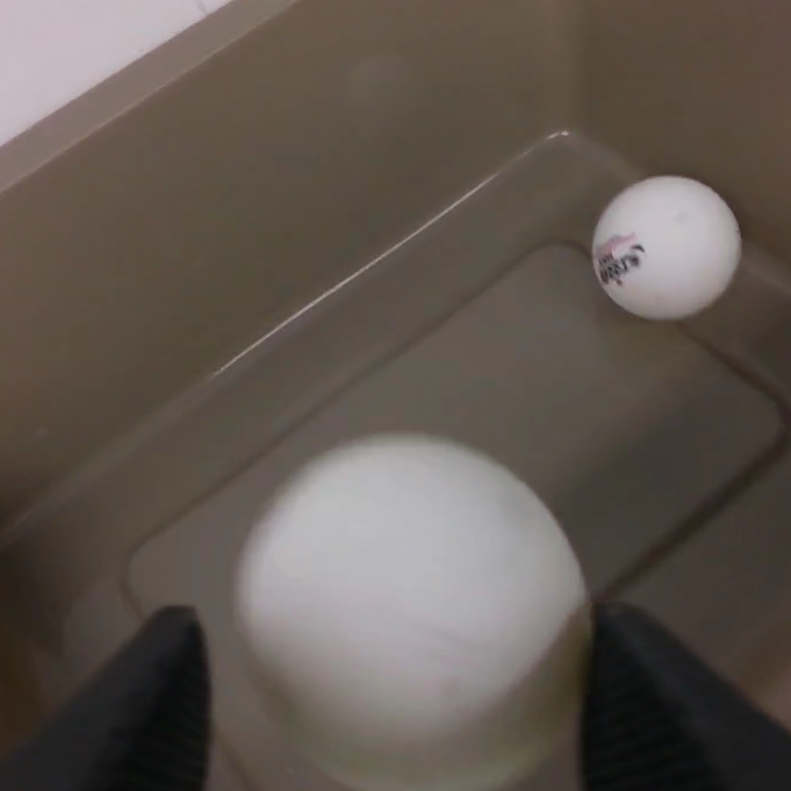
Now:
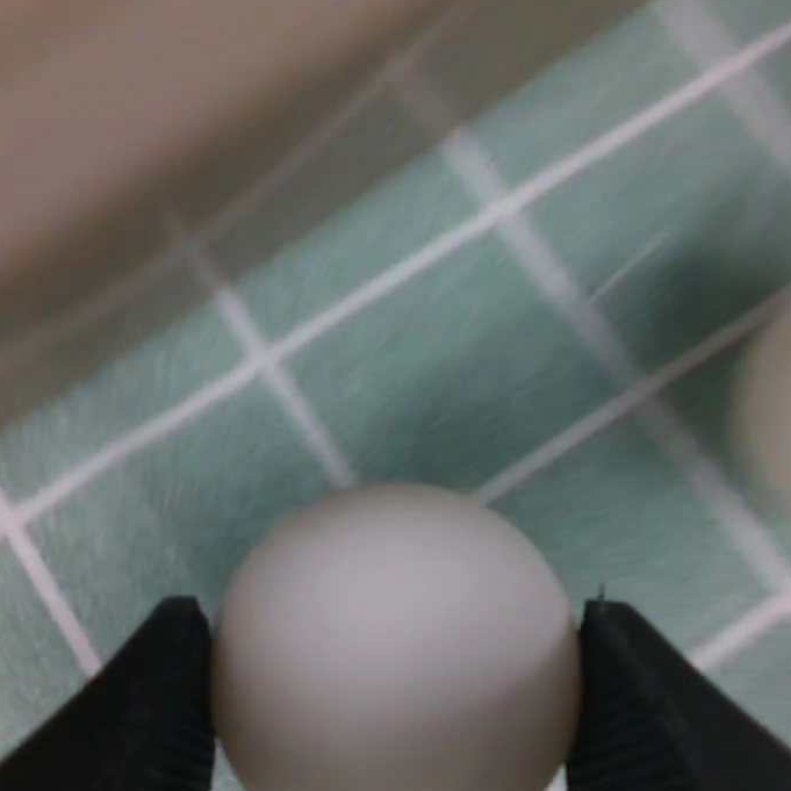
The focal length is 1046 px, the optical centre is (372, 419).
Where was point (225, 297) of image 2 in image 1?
hidden
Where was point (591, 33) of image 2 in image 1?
out of view
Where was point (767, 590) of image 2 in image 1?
out of view
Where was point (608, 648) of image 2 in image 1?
on the gripper
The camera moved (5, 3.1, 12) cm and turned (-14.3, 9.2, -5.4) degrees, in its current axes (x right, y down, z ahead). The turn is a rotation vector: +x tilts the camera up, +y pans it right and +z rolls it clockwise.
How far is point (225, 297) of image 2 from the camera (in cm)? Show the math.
Match in image 1: hidden, so can't triangulate
Depth ~ 16.9 cm
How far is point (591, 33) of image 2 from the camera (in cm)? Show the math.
Match in image 1: out of view, so can't triangulate
Depth ~ 18.7 cm
